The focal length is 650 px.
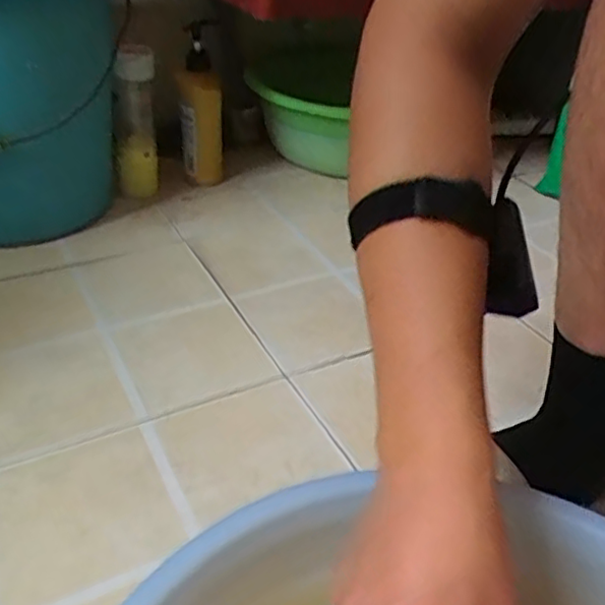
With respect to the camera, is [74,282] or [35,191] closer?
[74,282]

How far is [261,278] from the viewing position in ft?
2.654

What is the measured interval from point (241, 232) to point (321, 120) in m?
0.211

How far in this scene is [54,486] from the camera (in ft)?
1.768

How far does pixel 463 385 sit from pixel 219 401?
359mm

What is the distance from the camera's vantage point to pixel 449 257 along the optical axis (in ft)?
1.057

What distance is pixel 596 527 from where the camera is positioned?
377mm

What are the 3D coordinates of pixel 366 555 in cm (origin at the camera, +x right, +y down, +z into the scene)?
(3.0, 11.7, 29.9)

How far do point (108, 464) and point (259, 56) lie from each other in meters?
0.751

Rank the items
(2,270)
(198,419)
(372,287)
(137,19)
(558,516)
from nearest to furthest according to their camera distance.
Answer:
(372,287) < (558,516) < (198,419) < (2,270) < (137,19)

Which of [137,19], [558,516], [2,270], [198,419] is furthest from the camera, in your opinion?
[137,19]

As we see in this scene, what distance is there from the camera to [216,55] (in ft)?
3.048

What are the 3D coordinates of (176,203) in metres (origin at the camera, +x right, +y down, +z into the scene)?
(-0.182, -0.142, 0.932)

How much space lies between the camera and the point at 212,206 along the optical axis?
93.9 cm

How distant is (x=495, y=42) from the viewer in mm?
347

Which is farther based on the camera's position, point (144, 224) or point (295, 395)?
point (144, 224)

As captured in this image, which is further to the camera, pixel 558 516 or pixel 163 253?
pixel 163 253

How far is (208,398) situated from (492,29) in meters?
0.416

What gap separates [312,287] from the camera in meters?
0.785

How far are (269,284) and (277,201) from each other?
204 mm

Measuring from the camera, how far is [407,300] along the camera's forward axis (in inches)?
12.69

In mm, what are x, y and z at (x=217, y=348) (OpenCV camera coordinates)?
(-91, 49, 687)

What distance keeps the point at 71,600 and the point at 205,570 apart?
0.583ft
